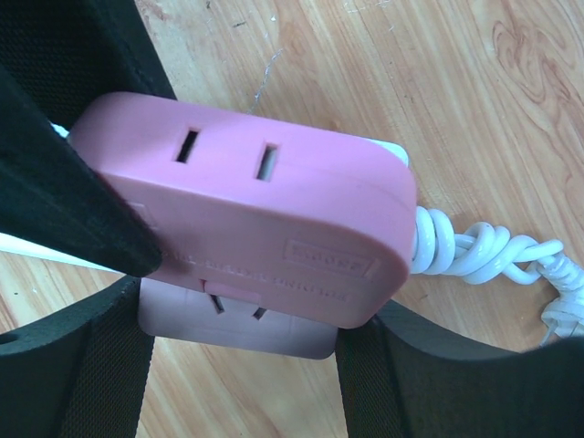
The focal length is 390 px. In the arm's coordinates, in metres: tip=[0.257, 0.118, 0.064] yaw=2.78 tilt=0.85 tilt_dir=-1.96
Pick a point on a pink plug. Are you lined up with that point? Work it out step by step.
Pink plug: at (274, 201)
Where the gripper would land if it went straight down: (245, 268)
Offset right in the picture ≈ 0.004 m
Offset up in the picture ≈ 0.023 m
Picture right, in the arm's axes = (cos(yaw), sin(yaw)) = (cos(2.78), sin(2.78)) = (-0.935, 0.354)
Picture up, in the arm's axes = (-sin(yaw), cos(yaw)) = (-0.354, -0.935)
Move = offset right * picture right + offset up * picture up = 0.004 * (-0.935, 0.354) + 0.023 * (-0.354, -0.935) = (-0.012, -0.020) m
Target = tip + move = (0.257, 0.118) + (-0.012, -0.020) = (0.245, 0.098) m
Length of the move = sqrt((-0.012)^2 + (-0.020)^2) = 0.023 m
Lined up (within 0.02 m)? 0.023 >= 0.02, so no
